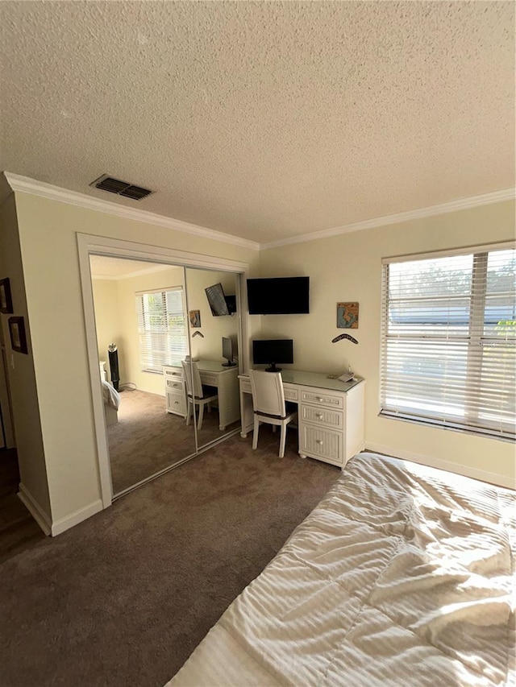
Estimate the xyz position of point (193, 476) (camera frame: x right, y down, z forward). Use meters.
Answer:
(-0.65, 1.33, 2.81)

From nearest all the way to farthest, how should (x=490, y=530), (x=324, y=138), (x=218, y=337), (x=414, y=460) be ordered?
1. (x=490, y=530)
2. (x=324, y=138)
3. (x=414, y=460)
4. (x=218, y=337)

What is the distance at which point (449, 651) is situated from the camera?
0.77 meters

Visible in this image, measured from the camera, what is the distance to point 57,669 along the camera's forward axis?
129cm

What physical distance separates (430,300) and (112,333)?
3035 mm

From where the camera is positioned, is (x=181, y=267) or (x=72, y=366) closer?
(x=72, y=366)

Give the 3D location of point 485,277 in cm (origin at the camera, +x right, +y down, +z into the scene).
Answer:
(201, -58, 248)

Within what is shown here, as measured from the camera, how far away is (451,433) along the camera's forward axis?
268cm

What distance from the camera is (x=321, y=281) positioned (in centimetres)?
341

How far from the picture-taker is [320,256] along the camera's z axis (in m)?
3.39

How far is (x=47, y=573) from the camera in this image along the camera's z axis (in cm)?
179

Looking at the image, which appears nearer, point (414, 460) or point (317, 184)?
point (317, 184)

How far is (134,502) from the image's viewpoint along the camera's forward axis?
2.43 m

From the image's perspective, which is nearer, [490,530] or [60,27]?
[60,27]

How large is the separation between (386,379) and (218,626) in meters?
2.73

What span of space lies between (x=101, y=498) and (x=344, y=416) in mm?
2281

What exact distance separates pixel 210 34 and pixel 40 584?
114 inches

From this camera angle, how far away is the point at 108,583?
171 centimetres

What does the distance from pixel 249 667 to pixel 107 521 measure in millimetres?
1957

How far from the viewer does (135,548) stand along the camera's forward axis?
77.4 inches

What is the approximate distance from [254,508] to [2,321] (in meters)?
2.79

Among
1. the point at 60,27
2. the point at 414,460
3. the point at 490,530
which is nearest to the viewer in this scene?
the point at 60,27

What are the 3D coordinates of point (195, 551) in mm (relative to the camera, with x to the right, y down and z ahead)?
(-429, 1428, 1925)
